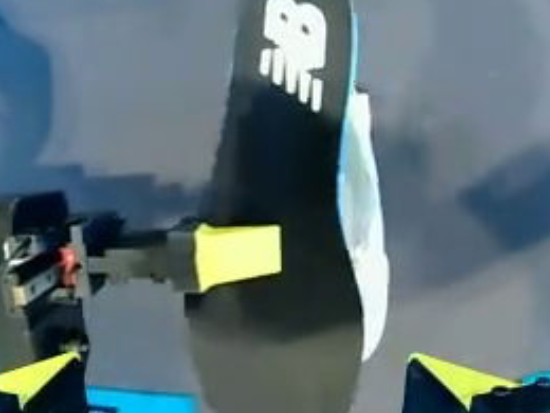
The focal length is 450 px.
1. distance from camera to the shoe @ (371, 227)? Answer in inches. Number only.
14.3
2. Is the insole @ (286, 204) nearer to the point the photo was taken from than the point at (77, 138)? Reply YES or NO.
YES.
3. Measure how far the shoe @ (371, 227) and the insole @ (286, 204) are from each other. Answer in inches. Number only.
7.0
4. What's the distance from my viewpoint to the point at (335, 297)? Answer in inches. Number only.
8.1
